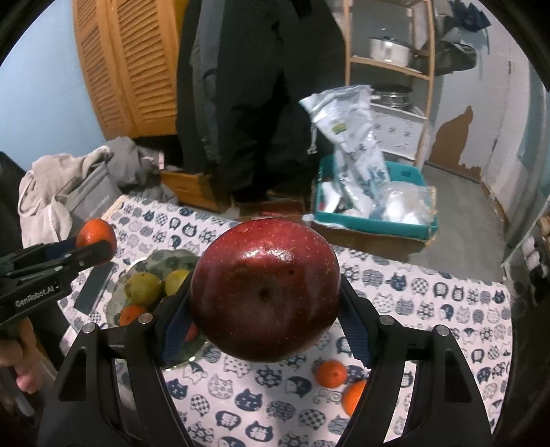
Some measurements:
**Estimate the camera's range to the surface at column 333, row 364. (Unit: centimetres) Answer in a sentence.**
The scene depth at the surface at column 333, row 364 is 23.7 centimetres.

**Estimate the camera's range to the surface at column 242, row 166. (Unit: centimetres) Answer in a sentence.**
The scene depth at the surface at column 242, row 166 is 60.1 centimetres.

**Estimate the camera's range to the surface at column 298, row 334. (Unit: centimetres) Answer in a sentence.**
The scene depth at the surface at column 298, row 334 is 7.6 centimetres.

